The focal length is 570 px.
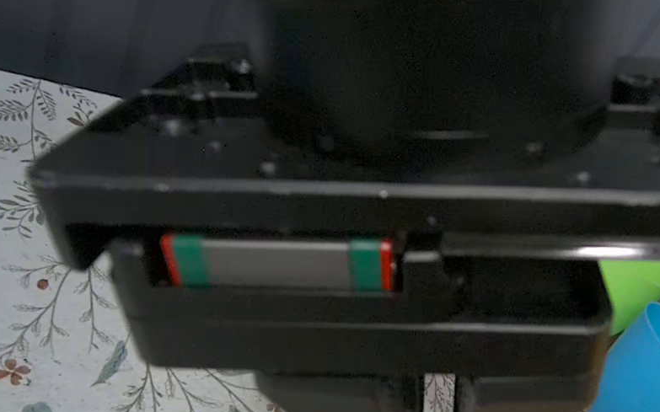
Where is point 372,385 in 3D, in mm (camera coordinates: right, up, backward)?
(6, -26, -85)

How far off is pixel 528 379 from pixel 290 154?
0.045 meters

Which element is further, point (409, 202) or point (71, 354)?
point (71, 354)

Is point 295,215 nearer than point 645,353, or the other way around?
point 295,215

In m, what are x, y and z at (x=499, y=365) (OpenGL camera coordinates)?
(0.024, -0.022, -0.078)

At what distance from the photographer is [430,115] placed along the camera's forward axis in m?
0.069

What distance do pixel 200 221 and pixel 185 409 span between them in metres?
0.311

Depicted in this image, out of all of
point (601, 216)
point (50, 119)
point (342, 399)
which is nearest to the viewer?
point (601, 216)

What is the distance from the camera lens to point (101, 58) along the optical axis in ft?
1.948

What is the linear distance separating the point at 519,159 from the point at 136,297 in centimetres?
5.3

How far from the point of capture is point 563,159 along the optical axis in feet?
0.239

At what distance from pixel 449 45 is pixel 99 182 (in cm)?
4.5

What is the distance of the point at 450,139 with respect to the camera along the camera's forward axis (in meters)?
0.070

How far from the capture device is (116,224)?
8.0 cm

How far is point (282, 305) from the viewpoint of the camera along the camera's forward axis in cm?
7.8

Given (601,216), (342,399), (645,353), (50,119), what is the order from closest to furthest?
(601,216)
(342,399)
(645,353)
(50,119)

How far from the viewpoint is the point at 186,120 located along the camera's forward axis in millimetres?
102

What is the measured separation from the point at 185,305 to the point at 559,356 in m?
0.052

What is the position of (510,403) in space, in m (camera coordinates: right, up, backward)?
(0.028, -0.029, -0.082)

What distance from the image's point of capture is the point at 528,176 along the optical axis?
69 millimetres

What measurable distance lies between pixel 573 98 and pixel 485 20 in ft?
0.054

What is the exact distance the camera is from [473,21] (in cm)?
6.4
